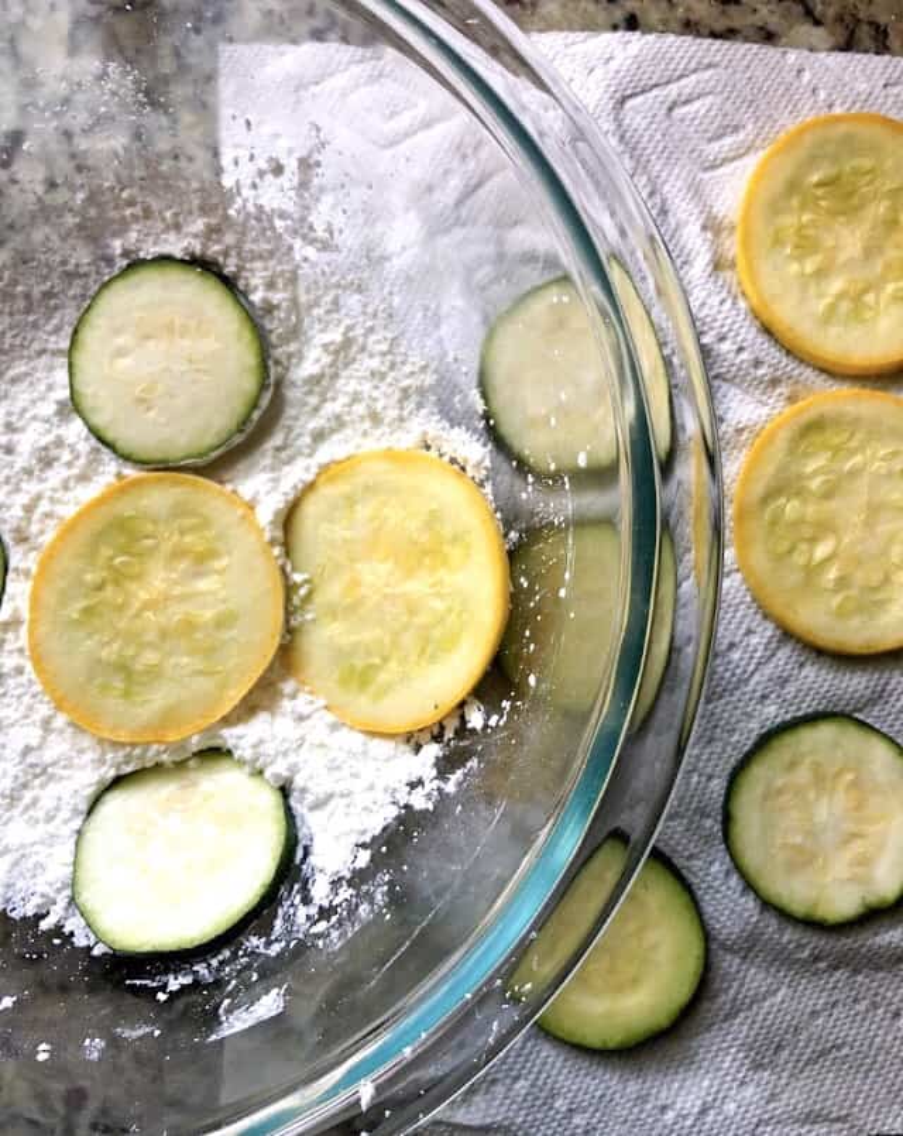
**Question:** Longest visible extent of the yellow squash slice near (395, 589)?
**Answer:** Around 2.3 inches.

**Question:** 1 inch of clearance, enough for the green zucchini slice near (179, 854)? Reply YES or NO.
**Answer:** NO.

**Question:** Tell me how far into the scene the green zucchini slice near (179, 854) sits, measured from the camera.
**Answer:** Around 15.4 inches.

